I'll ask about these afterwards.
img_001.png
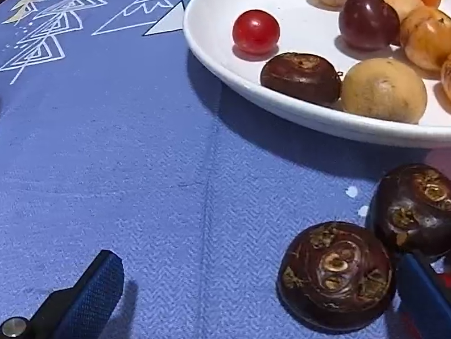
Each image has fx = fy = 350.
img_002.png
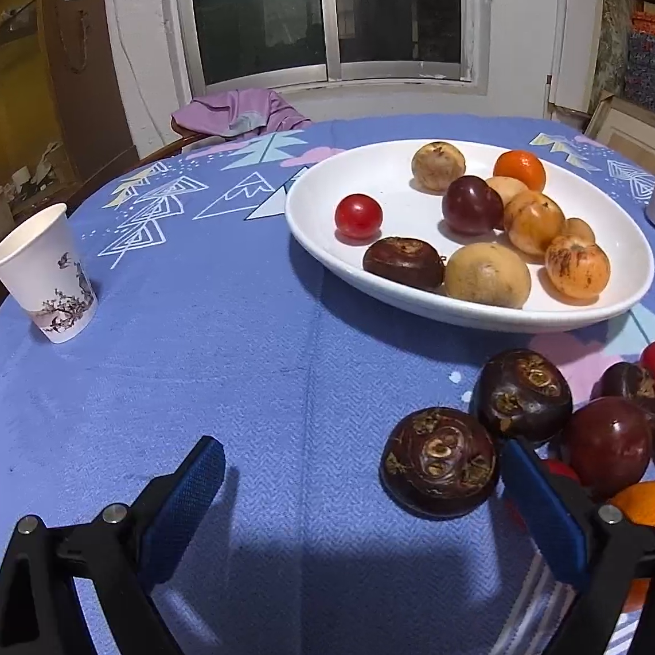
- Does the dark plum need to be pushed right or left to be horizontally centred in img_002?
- left
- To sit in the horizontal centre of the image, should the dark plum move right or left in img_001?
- left
